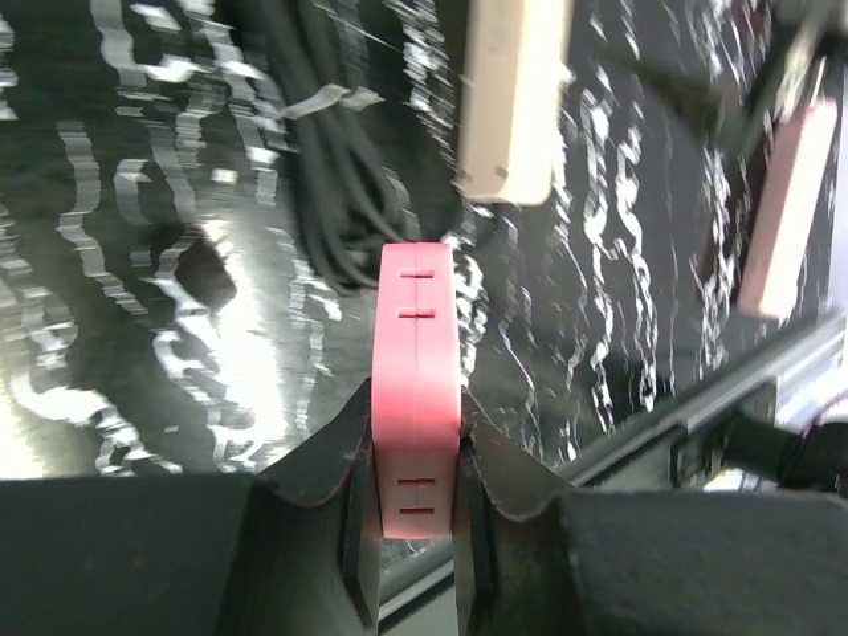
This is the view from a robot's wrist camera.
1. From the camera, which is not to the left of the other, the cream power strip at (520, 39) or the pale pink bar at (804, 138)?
the pale pink bar
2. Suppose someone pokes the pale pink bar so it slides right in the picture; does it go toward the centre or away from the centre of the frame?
away from the centre
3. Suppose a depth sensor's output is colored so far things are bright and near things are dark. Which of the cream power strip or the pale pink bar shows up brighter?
the pale pink bar
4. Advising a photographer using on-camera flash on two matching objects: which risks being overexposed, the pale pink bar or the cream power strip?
the cream power strip
